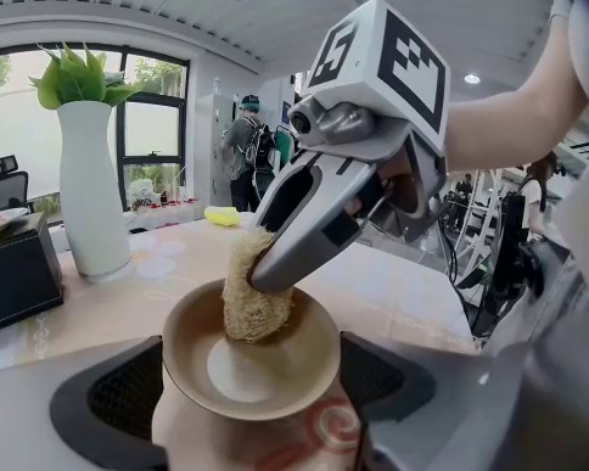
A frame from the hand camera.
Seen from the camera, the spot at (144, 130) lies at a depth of 1.696 metres.
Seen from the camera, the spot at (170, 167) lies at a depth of 2.171 metres.
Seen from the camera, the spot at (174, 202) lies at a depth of 2.087 metres.
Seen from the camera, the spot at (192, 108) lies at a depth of 2.011 metres.
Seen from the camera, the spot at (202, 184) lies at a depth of 2.177 metres.
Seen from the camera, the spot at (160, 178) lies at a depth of 2.067 metres.
